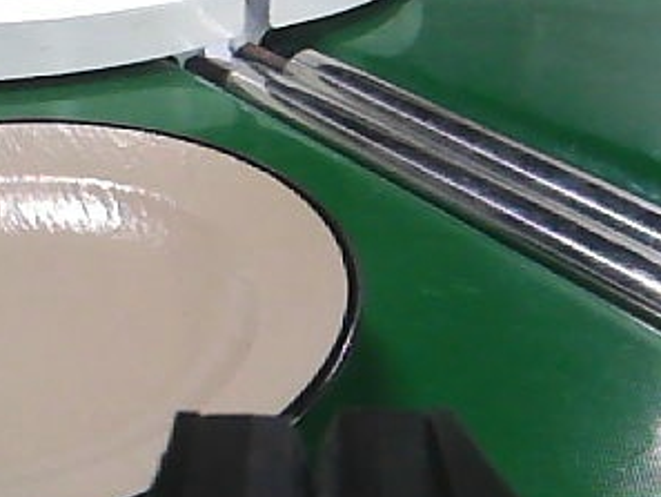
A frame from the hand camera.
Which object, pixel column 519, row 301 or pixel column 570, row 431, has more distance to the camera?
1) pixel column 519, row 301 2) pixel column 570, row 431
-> 1
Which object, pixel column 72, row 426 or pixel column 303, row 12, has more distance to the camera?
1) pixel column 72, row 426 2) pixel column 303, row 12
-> 2
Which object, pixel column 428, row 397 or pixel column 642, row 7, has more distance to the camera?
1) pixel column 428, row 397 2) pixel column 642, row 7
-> 2
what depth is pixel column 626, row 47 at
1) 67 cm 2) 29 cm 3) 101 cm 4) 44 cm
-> 1
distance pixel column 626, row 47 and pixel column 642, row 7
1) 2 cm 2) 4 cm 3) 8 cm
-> 3
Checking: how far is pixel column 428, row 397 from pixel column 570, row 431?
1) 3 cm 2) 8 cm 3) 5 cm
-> 3
